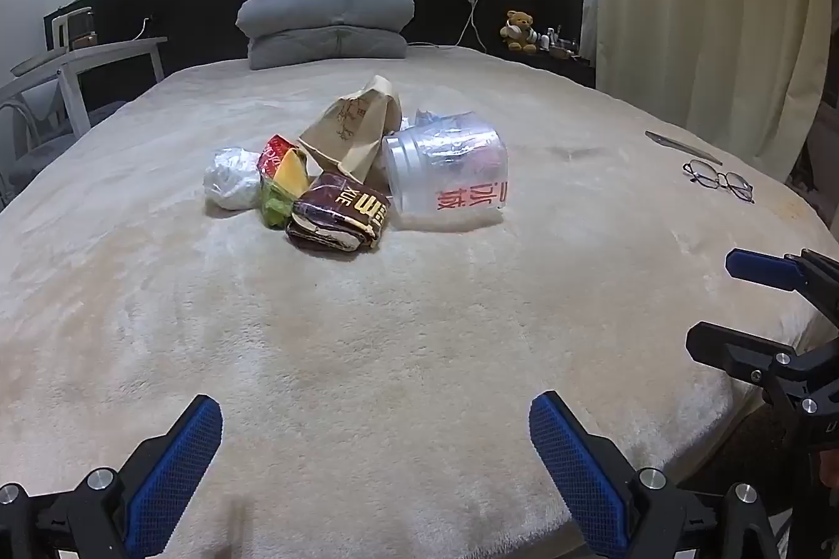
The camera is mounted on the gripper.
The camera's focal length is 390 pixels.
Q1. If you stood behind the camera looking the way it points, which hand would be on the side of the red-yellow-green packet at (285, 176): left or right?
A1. left

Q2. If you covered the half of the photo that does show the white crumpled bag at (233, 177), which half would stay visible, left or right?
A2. right

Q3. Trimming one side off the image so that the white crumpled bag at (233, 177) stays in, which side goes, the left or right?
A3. right

